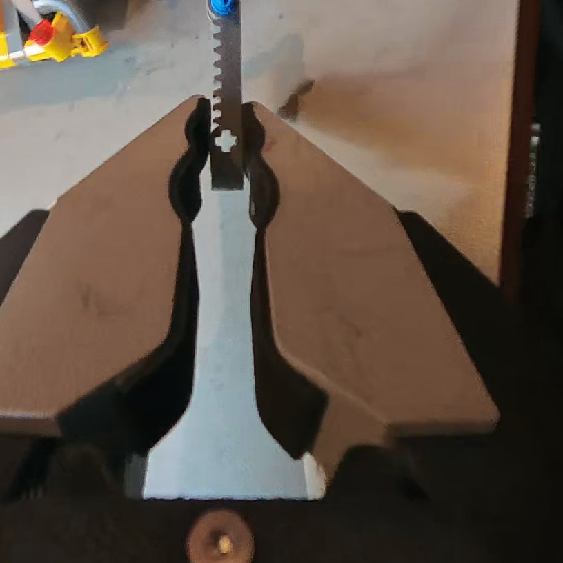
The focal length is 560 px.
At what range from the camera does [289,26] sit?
0.480 feet

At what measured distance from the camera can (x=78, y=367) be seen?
7.2 centimetres

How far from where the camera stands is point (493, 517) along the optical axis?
0.212ft

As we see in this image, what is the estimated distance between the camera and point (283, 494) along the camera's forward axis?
14.6 cm

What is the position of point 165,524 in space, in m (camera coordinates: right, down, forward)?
(-0.011, 0.021, 0.057)

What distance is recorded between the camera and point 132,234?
8.9 centimetres

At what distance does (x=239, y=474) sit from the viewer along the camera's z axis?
0.498ft

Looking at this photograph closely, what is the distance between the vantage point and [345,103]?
139mm

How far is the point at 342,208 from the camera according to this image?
97 mm

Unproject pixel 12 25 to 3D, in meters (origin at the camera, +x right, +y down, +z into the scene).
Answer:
(-0.088, -0.084, 0.159)

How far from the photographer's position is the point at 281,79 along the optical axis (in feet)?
0.484
